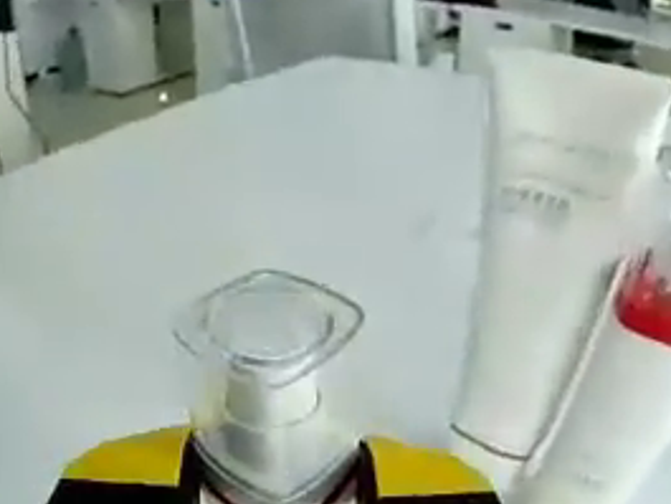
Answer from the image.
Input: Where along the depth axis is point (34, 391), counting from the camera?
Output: 25.9 cm from the camera.
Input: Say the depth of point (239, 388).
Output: It's roughly 8.6 cm from the lens.
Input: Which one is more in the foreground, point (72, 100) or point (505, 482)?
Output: Point (505, 482) is closer to the camera.
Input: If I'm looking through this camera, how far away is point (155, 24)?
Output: That's 341.7 cm.
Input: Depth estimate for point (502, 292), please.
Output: The depth is 17.2 cm.
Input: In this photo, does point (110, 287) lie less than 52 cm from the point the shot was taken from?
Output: yes
